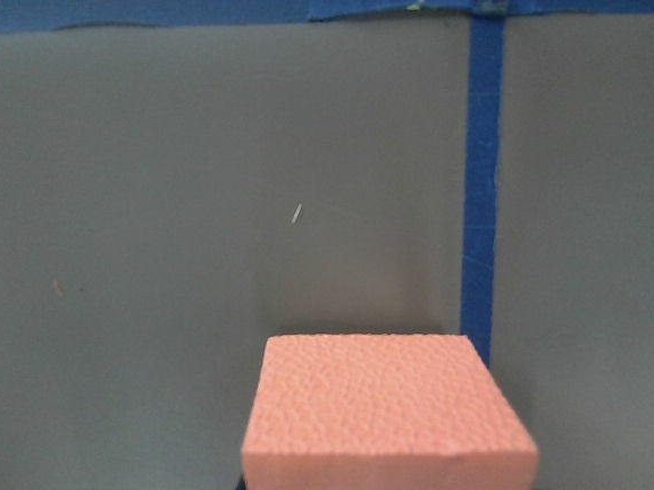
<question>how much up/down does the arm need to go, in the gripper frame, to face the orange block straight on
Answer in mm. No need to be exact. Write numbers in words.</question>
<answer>twenty-six millimetres up</answer>
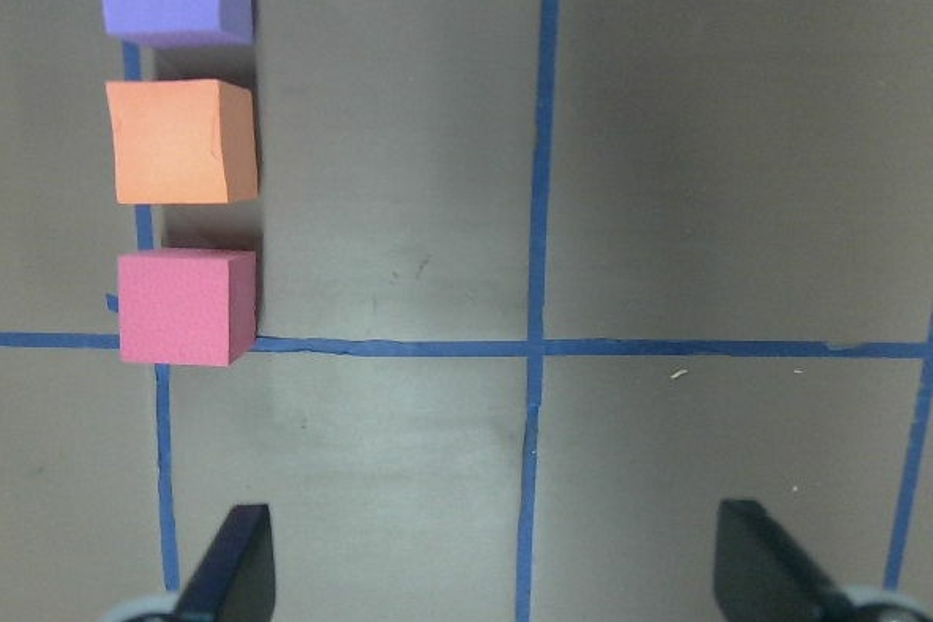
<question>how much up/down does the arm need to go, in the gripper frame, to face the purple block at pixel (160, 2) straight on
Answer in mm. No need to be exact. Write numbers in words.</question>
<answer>one hundred fifty-seven millimetres up</answer>
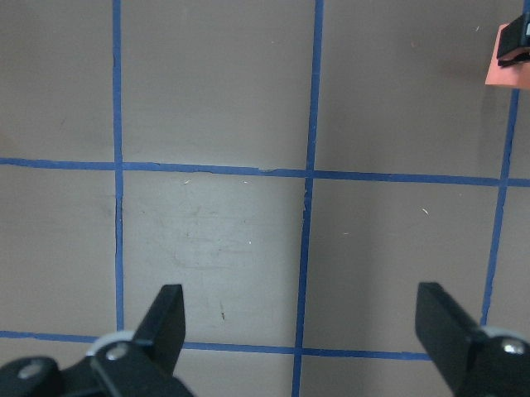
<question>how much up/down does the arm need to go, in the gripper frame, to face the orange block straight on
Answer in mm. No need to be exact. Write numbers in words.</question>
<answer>one hundred ten millimetres up</answer>
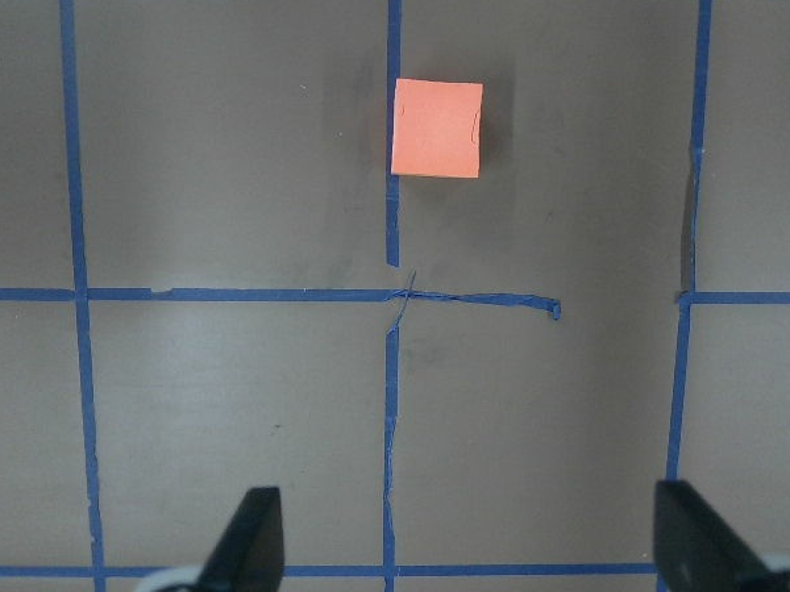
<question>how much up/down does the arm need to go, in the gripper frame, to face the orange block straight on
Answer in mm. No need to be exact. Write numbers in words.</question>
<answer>one hundred forty-two millimetres up</answer>
